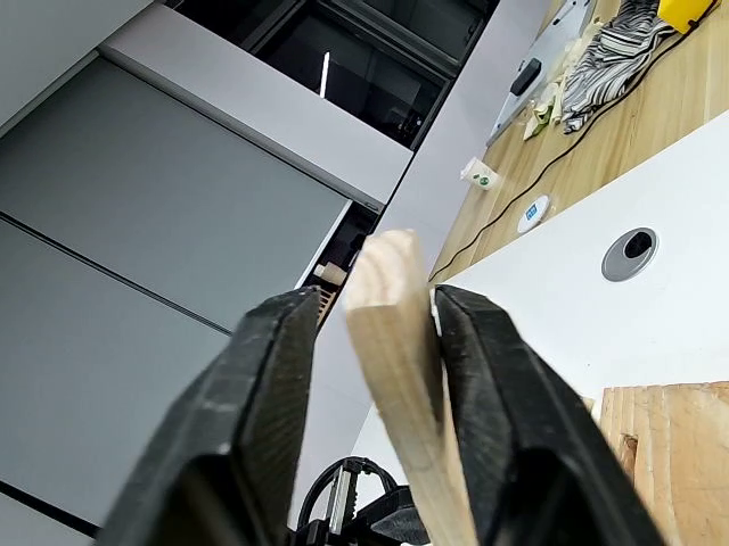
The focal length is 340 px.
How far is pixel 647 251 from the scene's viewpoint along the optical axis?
0.312 metres

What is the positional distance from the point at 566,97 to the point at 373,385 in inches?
31.54

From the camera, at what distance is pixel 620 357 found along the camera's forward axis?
0.282 meters

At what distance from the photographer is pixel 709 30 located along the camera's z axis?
398 mm

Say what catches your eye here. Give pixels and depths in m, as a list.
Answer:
- leg (400, 342): 0.075 m

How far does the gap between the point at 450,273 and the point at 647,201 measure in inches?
21.79

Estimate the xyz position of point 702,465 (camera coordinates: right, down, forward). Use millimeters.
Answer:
(167, 92, 171)

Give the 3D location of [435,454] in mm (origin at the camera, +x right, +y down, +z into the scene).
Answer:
(16, 42, 86)

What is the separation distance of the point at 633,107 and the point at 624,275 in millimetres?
313

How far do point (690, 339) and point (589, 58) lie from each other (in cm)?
62.4

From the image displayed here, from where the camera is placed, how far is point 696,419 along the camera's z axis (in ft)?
0.607

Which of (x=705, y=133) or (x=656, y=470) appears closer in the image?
(x=656, y=470)

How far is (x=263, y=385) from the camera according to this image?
61 millimetres

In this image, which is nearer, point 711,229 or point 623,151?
point 711,229

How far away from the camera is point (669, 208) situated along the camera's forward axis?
1.033 ft

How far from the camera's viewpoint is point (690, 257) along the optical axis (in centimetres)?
26.9

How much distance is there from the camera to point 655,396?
0.214 metres

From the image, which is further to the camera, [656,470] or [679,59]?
[679,59]
